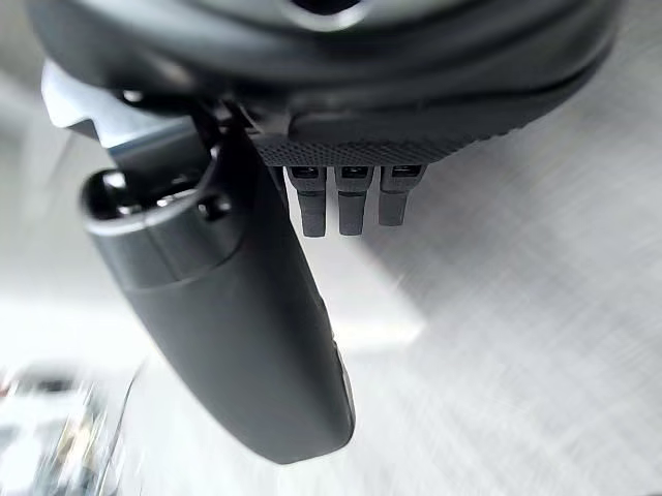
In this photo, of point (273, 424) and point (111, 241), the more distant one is point (273, 424).
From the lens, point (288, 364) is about 6.7 cm away.
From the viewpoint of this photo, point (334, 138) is 6.4 cm away.
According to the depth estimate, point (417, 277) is 64.9 cm from the camera.
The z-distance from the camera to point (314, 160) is 8.7 cm.
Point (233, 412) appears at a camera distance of 6.9 cm.
